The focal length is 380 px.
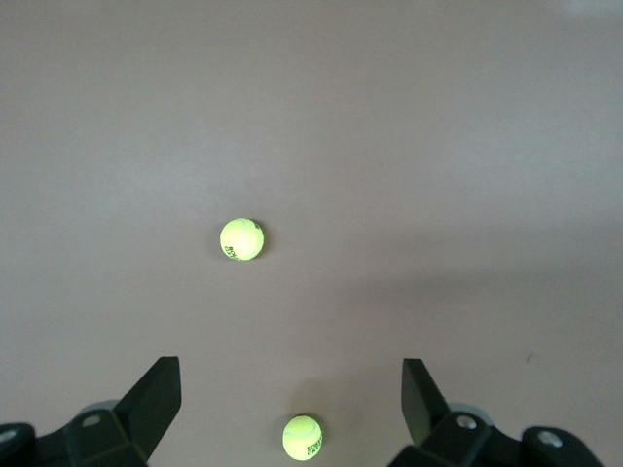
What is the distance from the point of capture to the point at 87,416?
0.10 metres

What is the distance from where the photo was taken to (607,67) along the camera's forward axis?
2.038 feet

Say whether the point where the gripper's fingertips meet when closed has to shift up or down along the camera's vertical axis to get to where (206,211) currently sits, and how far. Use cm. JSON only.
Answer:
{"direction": "up", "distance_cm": 10.6}

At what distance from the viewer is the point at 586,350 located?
0.67 m

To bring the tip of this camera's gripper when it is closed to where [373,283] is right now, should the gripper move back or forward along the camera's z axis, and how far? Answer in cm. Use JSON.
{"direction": "forward", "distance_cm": 48.8}

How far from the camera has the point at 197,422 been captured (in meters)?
0.68

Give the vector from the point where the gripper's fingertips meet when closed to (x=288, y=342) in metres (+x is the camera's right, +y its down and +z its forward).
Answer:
(-0.035, 0.122, 0.497)

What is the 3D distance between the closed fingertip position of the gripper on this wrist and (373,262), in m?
0.50

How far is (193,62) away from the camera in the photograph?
0.61 m

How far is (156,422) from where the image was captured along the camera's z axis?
0.427 ft

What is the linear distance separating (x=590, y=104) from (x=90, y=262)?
889mm

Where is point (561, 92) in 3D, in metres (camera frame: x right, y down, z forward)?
(0.412, -0.242, 0.624)

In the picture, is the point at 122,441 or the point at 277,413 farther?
the point at 277,413

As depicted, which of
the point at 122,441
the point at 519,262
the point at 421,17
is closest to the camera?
the point at 122,441

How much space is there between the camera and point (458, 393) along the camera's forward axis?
675 millimetres

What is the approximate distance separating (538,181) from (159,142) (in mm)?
644

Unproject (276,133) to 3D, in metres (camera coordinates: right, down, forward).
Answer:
(-0.062, -0.172, 0.625)

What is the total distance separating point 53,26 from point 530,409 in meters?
1.05

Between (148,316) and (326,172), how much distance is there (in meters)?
0.40

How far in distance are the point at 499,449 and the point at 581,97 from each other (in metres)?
0.72

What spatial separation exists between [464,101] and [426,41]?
4.58 inches

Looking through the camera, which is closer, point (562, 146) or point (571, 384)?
point (562, 146)

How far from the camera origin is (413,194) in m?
0.64

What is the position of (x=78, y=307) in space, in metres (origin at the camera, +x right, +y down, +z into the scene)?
(-0.411, 0.122, 0.651)

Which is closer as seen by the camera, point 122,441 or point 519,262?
point 122,441

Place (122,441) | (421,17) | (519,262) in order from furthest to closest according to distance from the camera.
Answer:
(519,262) → (421,17) → (122,441)

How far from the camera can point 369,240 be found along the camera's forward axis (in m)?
0.65
